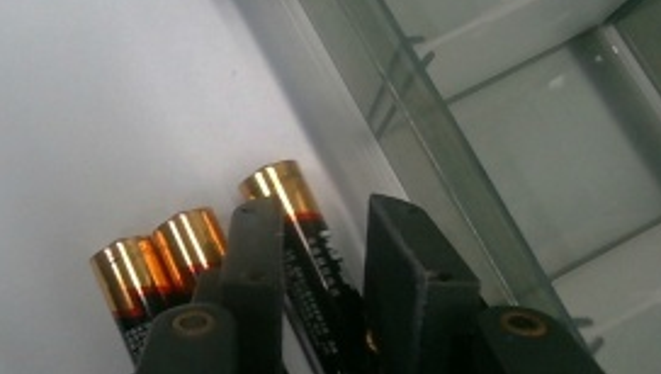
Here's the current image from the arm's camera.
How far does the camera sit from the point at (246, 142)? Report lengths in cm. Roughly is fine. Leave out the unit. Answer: 12
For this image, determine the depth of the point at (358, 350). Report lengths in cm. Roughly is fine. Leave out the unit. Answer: 10
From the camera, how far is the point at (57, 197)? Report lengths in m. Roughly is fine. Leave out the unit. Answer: 0.12
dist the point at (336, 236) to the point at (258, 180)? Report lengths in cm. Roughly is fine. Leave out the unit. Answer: 3
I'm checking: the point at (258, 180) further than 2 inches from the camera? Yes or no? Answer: Yes
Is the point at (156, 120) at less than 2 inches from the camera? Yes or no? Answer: No
